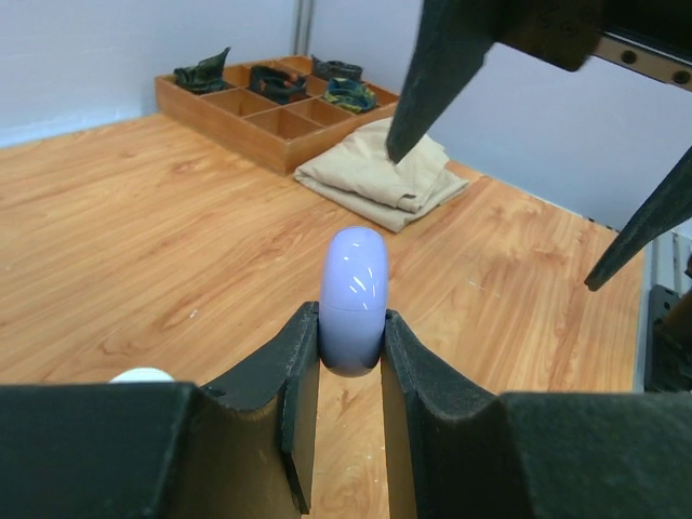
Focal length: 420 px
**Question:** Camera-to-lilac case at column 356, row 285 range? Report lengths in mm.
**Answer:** That's 121 mm.

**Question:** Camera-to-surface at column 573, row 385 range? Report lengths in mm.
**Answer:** That's 380 mm.

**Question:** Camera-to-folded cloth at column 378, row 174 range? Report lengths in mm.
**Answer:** That's 566 mm.

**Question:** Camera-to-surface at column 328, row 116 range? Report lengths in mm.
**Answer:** That's 683 mm.

